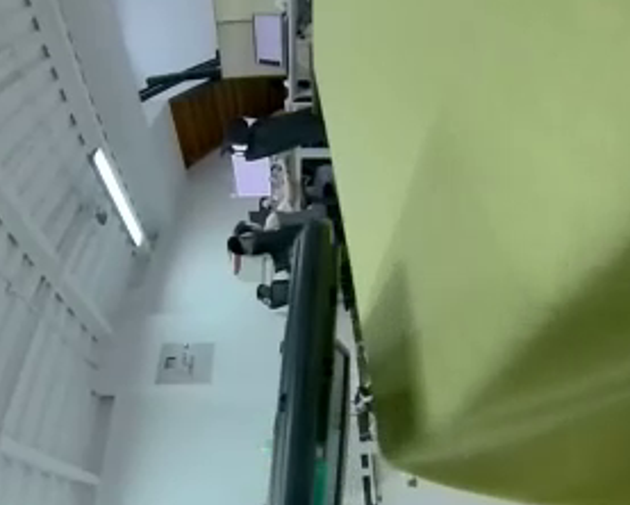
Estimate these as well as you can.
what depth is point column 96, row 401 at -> around 3.00 metres
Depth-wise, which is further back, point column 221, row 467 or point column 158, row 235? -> point column 158, row 235
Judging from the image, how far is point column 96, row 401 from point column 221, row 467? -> around 1.64 metres
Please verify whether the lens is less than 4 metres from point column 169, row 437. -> yep
